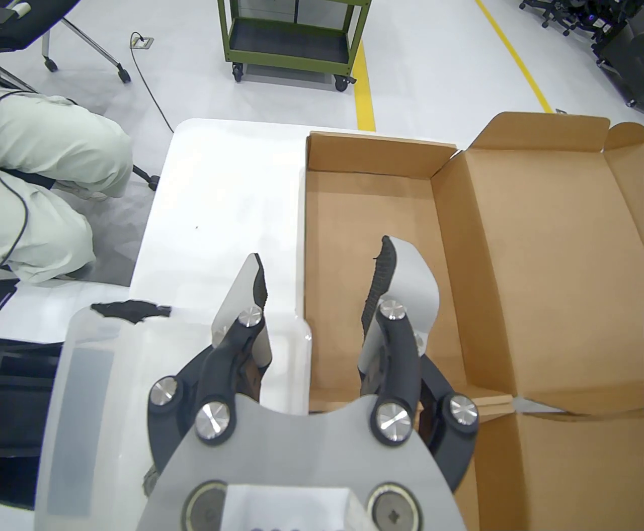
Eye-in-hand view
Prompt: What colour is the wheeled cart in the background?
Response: Olive green

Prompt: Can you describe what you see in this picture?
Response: Your two-fingered gripper is above a white table with an open, empty cardboard box and a clear plastic container, with a person's legs at the left and a wheeled cart on the floor behind.

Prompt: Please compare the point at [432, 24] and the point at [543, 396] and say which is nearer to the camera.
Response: The point at [543, 396].

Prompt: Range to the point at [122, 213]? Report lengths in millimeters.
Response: 911 mm.

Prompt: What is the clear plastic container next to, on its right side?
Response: The clear plastic container is next to an open cardboard box.

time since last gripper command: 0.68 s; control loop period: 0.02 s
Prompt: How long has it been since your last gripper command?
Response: It has been 0.68 s since my last gripper command.

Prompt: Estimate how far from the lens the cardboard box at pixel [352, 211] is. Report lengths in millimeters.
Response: 346 mm.

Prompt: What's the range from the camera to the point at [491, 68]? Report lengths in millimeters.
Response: 1563 mm.

